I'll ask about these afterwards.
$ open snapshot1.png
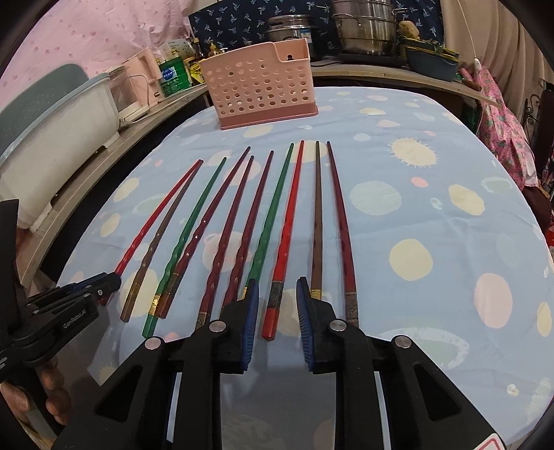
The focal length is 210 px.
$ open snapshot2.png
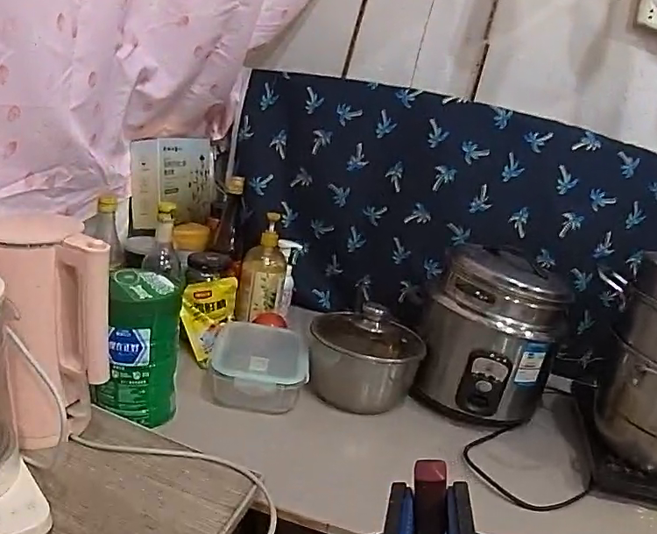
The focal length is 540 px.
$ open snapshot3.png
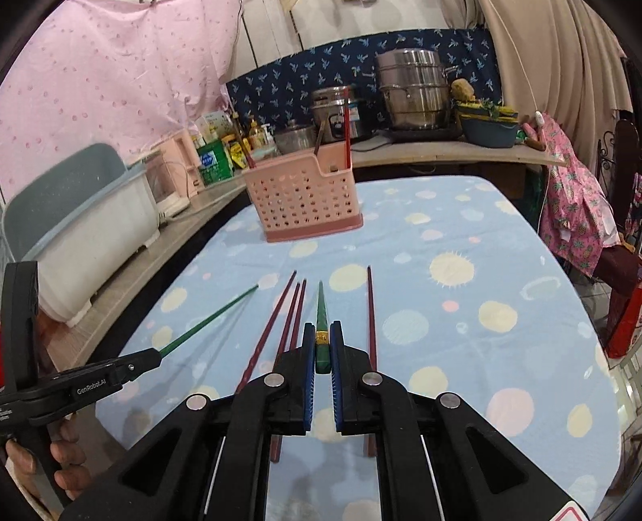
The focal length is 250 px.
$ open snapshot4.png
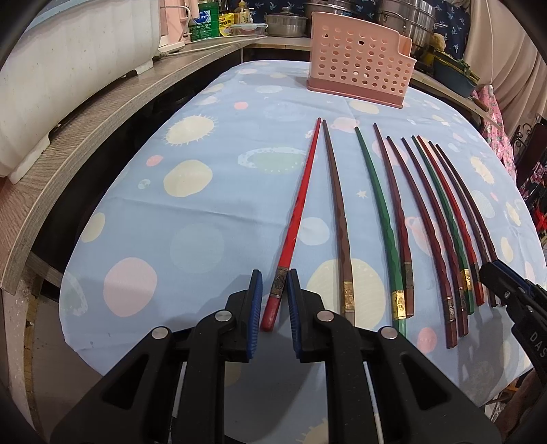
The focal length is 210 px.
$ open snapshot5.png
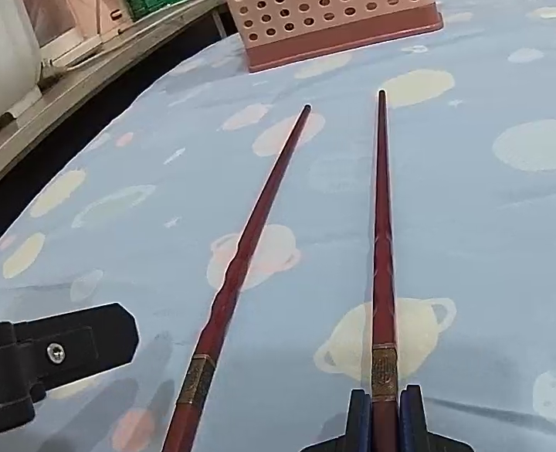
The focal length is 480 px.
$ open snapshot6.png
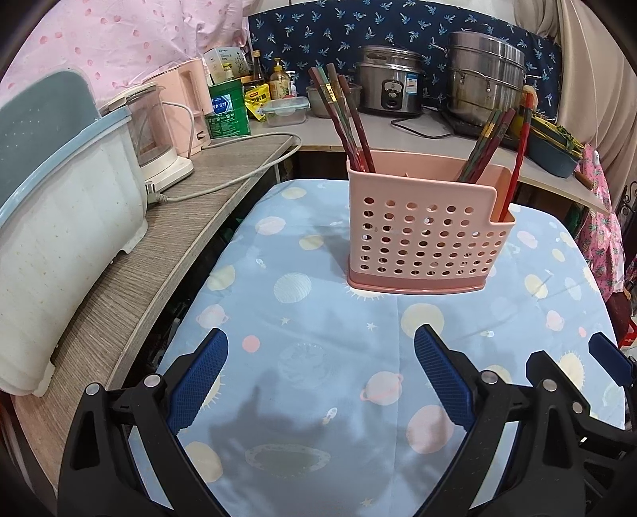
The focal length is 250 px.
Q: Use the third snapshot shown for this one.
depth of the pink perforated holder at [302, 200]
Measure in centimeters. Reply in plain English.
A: The camera sees the pink perforated holder at [302, 200] at a depth of 41.4 centimeters.
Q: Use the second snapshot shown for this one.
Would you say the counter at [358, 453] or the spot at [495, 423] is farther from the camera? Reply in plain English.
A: Between the spot at [495, 423] and the counter at [358, 453], the one that lies farther from the camera is the spot at [495, 423].
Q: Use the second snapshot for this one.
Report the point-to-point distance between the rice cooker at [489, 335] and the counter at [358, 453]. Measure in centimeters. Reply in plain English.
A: Going straight from the rice cooker at [489, 335] to the counter at [358, 453] covers 26.7 centimeters.
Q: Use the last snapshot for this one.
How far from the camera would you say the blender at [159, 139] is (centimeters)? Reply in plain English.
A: The range from the camera to the blender at [159, 139] is 40.6 centimeters.
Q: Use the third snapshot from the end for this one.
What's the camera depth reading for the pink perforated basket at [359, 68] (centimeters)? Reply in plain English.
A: By my estimate, the pink perforated basket at [359, 68] is 25.3 centimeters from the camera.
